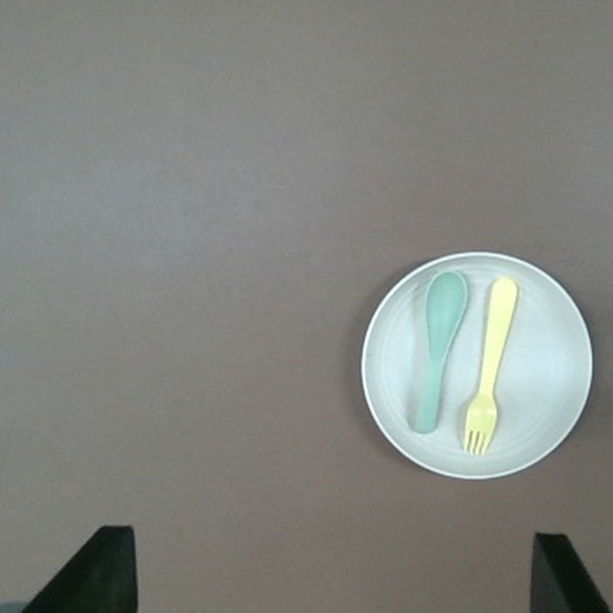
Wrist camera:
- Find the gripper-frame vertical offset from the pointing axis to the spoon at [447, 296].
A) down: 4cm B) up: 4cm
- B) up: 4cm
- How far must you still advance to be level with the fork at [481, 414]?
A) 43cm B) 70cm C) 113cm
- A) 43cm
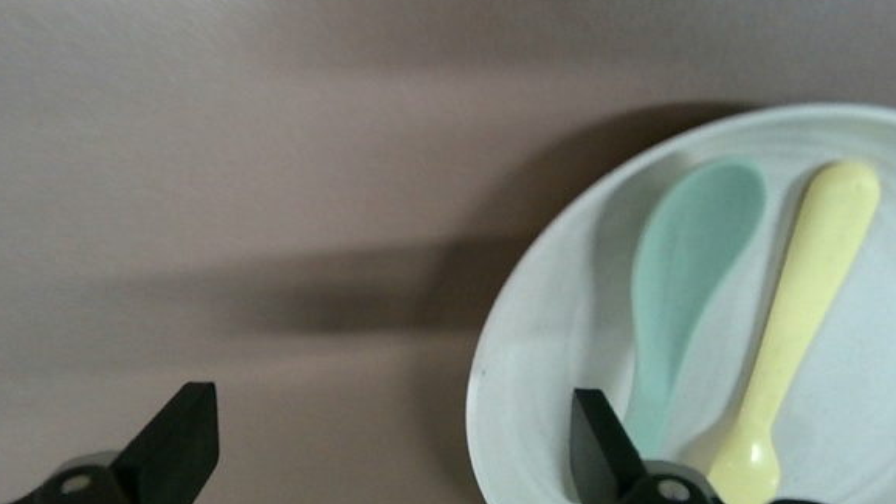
- Find the gripper-frame vertical offset from the pointing axis to the spoon at [839, 203].
A) down: 6cm B) up: 6cm
- B) up: 6cm
- How far must you still advance to be level with the plate at [557, 335]?
A) 9cm B) 5cm
- B) 5cm
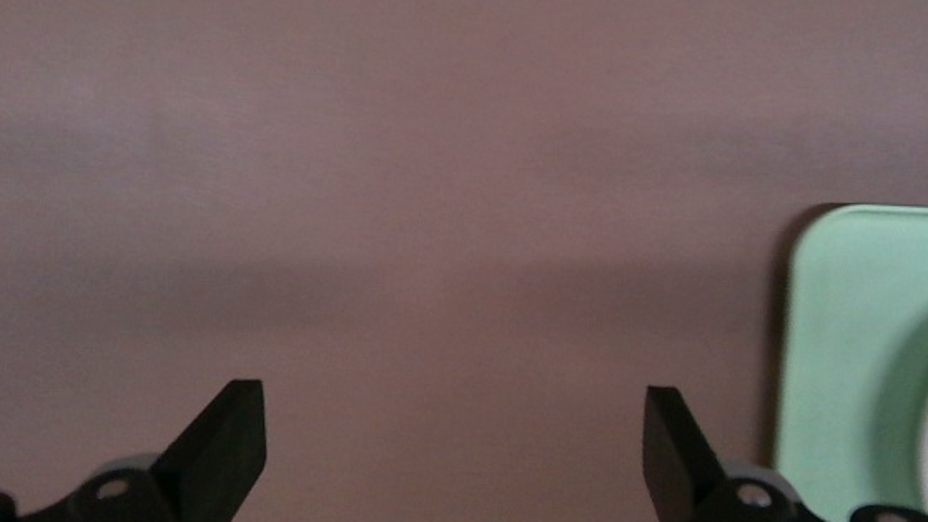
- How far must you still advance to be level with the green tray at [892, 283]?
A) 33cm B) 19cm
- B) 19cm
